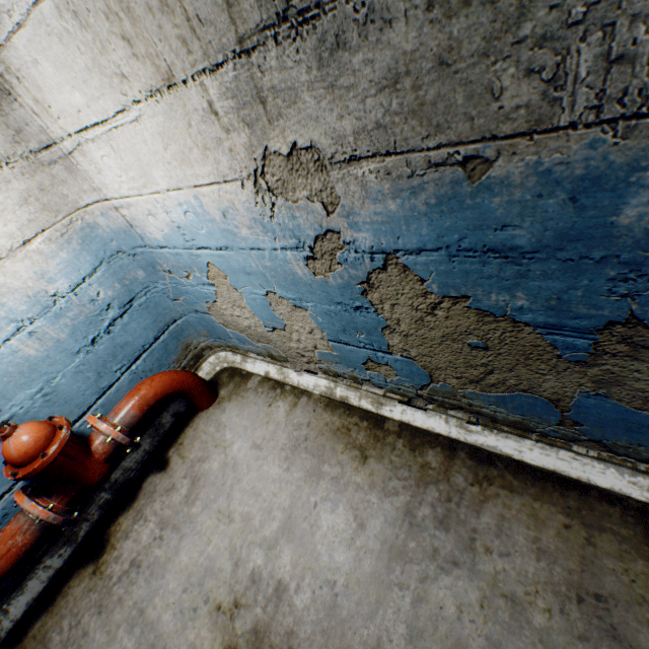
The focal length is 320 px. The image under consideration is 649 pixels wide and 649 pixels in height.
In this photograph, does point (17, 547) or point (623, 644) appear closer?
point (623, 644)

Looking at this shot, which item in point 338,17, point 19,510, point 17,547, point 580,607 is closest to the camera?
point 338,17

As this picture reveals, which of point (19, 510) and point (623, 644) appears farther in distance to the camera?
point (19, 510)

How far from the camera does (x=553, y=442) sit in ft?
5.10

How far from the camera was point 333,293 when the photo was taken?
1530mm

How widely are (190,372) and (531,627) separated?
8.01 feet

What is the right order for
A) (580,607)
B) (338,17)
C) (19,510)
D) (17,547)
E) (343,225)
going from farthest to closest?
1. (19,510)
2. (17,547)
3. (580,607)
4. (343,225)
5. (338,17)

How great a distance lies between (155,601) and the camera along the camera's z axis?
1.85 metres

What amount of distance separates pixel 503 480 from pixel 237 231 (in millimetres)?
1819

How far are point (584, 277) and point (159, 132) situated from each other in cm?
155

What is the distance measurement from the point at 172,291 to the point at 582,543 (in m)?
2.80

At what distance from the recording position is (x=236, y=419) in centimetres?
254

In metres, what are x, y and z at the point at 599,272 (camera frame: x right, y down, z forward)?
(0.74, -0.14, 0.87)

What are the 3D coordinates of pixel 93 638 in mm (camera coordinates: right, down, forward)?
(-1302, 1771, 1831)

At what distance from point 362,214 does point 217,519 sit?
79.9 inches

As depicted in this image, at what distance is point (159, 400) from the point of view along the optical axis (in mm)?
2344

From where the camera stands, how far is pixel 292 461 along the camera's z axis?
214 cm

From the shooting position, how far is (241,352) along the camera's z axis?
2801mm

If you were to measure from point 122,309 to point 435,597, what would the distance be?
2.52 m

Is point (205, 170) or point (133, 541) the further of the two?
point (133, 541)

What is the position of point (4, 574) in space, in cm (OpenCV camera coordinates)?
(-174, 136, 176)

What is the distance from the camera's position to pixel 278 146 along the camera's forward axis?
106 centimetres

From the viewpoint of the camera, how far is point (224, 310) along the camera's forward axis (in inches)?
91.4
